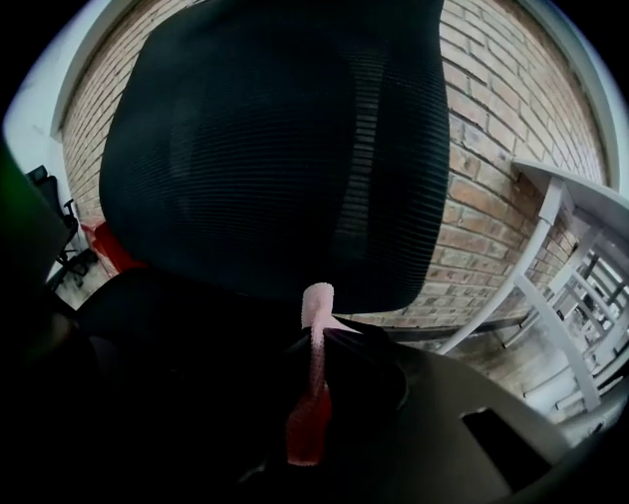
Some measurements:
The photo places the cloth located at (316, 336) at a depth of 93 mm.
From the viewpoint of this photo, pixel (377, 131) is 74 mm away.
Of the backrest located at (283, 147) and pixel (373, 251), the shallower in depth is the backrest located at (283, 147).
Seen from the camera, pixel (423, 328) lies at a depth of 545 mm.
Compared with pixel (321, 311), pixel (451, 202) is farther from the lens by 166 mm.
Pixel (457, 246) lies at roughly 322 mm from the camera.
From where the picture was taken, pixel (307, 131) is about 84 mm away.
